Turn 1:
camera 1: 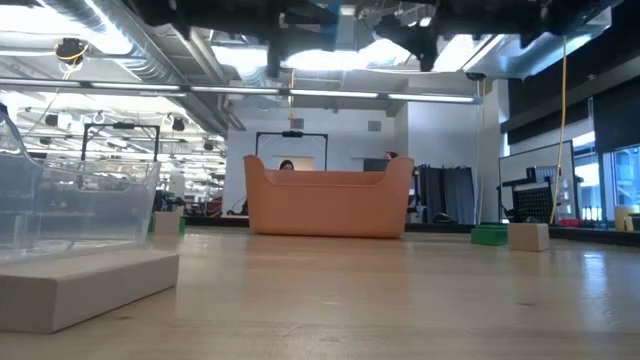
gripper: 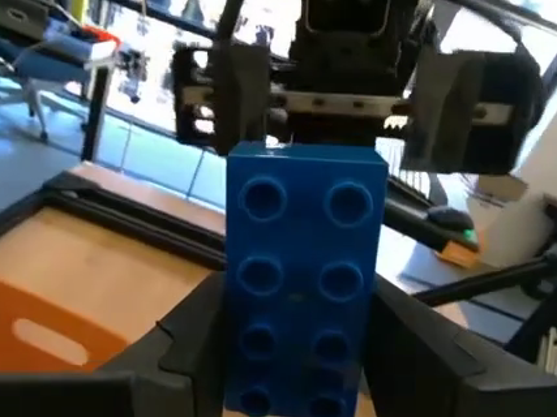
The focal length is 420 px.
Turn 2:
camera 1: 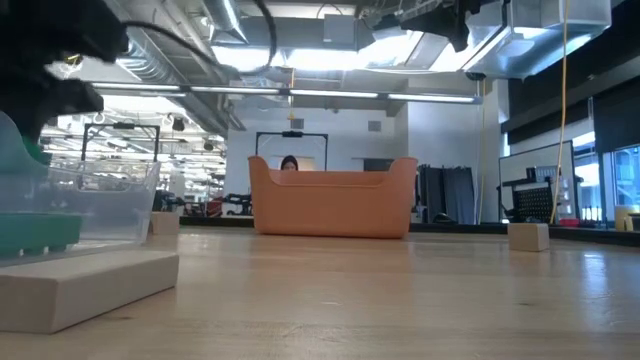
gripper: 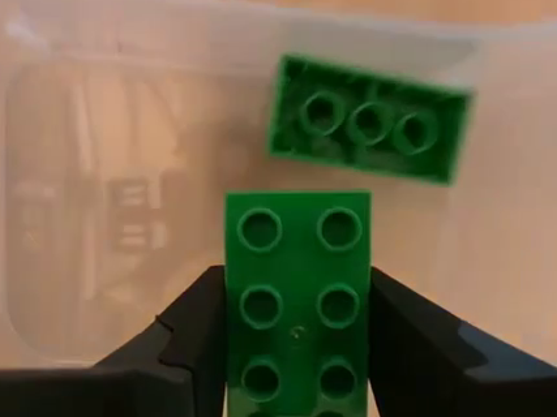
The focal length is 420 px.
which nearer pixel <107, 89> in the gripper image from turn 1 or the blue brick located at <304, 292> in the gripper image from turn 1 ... The blue brick located at <304, 292> in the gripper image from turn 1
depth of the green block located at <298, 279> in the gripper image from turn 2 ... 9.2 centimetres
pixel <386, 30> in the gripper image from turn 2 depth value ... 17.4 centimetres
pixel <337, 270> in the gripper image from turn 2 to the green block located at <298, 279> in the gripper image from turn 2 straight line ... 0.9 centimetres
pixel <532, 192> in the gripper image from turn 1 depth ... 324.8 centimetres
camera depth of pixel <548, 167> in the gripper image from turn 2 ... 19.5 centimetres
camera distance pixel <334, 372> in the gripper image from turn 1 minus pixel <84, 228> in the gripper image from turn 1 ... -49.9 centimetres
